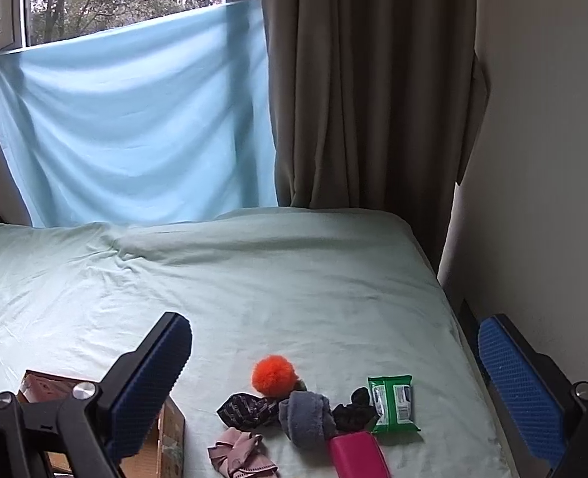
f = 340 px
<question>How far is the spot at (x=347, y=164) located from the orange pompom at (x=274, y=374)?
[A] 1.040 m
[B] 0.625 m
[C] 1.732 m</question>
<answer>B</answer>
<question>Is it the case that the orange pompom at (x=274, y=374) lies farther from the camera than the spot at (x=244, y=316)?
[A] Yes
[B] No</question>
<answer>B</answer>
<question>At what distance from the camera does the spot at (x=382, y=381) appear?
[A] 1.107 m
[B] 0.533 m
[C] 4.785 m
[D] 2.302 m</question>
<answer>B</answer>
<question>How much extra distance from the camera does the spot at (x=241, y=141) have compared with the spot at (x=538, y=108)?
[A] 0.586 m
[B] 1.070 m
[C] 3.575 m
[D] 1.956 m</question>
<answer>A</answer>
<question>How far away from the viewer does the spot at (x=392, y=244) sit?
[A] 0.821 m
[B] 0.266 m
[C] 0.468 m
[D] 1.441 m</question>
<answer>A</answer>
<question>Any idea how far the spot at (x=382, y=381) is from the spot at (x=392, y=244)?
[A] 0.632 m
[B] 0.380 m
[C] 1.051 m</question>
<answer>B</answer>
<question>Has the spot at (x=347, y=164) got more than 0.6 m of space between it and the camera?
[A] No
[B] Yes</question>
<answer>B</answer>
